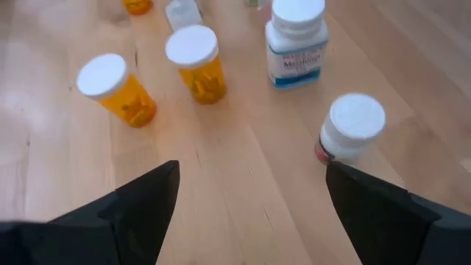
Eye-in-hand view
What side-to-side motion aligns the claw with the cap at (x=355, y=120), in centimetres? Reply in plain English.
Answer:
With respect to the gripper tips, the lateral displacement of the cap at (x=355, y=120) is 6.5 centimetres right.
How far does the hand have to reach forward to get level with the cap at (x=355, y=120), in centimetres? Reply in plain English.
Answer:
The forward distance from the fingertips along the tool axis to the cap at (x=355, y=120) is 4.5 centimetres.
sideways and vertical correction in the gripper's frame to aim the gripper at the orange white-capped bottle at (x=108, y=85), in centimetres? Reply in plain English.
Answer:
To line the gripper up with the orange white-capped bottle at (x=108, y=85) in its own frame, it should move 11.5 centimetres left and 2.3 centimetres up.
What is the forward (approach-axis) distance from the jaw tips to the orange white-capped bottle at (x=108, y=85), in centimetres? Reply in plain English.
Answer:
For the fingertips to be even with the orange white-capped bottle at (x=108, y=85), the arm must advance 10.1 centimetres.
